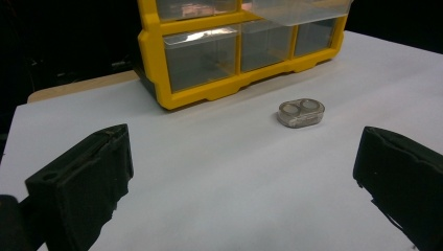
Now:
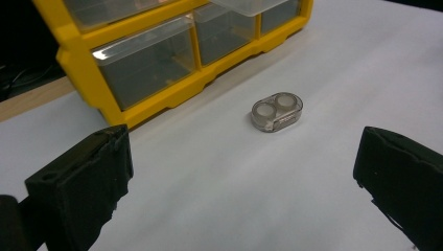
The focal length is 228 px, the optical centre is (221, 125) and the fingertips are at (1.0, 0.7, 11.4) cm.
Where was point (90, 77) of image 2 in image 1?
[157, 57]
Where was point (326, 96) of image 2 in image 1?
[347, 109]
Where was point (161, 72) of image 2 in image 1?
[204, 73]
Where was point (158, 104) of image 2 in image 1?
[200, 93]
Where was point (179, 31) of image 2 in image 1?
[228, 36]
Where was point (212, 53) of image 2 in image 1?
[250, 64]
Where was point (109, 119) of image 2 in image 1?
[160, 96]
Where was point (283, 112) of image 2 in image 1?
[306, 112]
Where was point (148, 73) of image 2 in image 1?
[194, 72]
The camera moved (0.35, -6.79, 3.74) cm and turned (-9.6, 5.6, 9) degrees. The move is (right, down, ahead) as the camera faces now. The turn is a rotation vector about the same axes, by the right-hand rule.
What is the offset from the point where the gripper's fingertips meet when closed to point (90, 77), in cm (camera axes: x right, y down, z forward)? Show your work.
In image 1: (157, 57)
Lens distortion: small
With the camera's turn undone = (157, 57) rotated by (9.6, -5.6, -9) degrees = (113, 24)
Shift in y = 24 − 77 = -53 px
Pixels from centre = 24 − 125 = -101 px
Depth = (focal length × move down − pixels from centre × move ahead) ÷ shift = (228 × (-6.79) − (-101) × 3.74) ÷ (-53) = (-1548.12 − (-377.74)) ÷ (-53) = -1170.38 ÷ (-53) = 22.1 cm
Right of the camera ≈ -12.9 cm
Down from the camera ≈ -4.7 cm
Offset = (right, down, depth) − fingertips = (-12.9, -4.7, 22.1) − (1.0, 0.7, 11.4) = (-13.9, -5.4, 10.7) cm
Between the fingers? no
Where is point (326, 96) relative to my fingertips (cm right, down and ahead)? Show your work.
In image 1: (347, 109)
Lens distortion: small
With the camera's turn undone = (347, 109) rotated by (9.6, -5.6, -9) degrees = (316, 54)
Shift in y = 54 − 96 = -42 px
Pixels from centre = 54 − 125 = -71 px
Depth = (focal length × move down − pixels from centre × move ahead) ÷ shift = (228 × (-6.79) − (-71) × 3.74) ÷ (-42) = (-1548.12 − (-265.54)) ÷ (-42) = -1282.58 ÷ (-42) = 30.5 cm
Right of the camera ≈ 14.2 cm
Down from the camera ≈ -3.9 cm
Offset = (right, down, depth) − fingertips = (14.2, -3.9, 30.5) − (1.0, 0.7, 11.4) = (13.2, -4.6, 19.1) cm
Between the fingers? no
